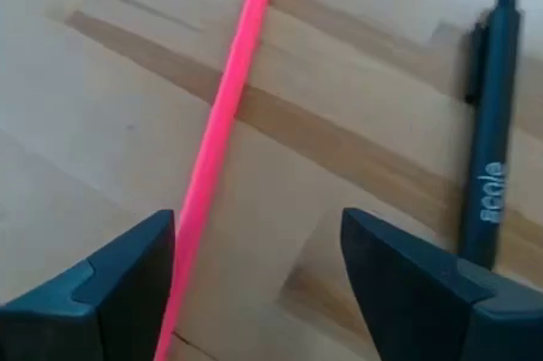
Q: How far to the side of the end effector does the black pen at <497, 34> lie? Report lengths in inches.
A: right: 3.3
Q: How much should the hand move in the plane perpendicular to the gripper's axis to point right at the pink pencil at <209, 162>? Report lengths in inches.
A: left: 0.6 and up: 0.4
Q: how far do I still have to push forward to be even with the black pen at <497, 34>
Report lengths in inches. Just the number.
A: 1.8
